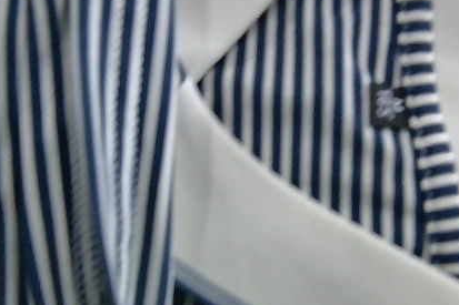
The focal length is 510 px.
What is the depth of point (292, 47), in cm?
15.9
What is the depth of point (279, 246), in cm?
14.8
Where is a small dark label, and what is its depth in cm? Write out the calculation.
Pixel: (389, 113)
Endpoints: (370, 105), (405, 105)
Size in pixels = 405 - 370 = 35 px
True size ~ 1.1 cm
Depth = focal length * true size / size in pixels = 510 * 1.1 / 35 = 16.0 cm
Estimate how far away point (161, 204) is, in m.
0.145
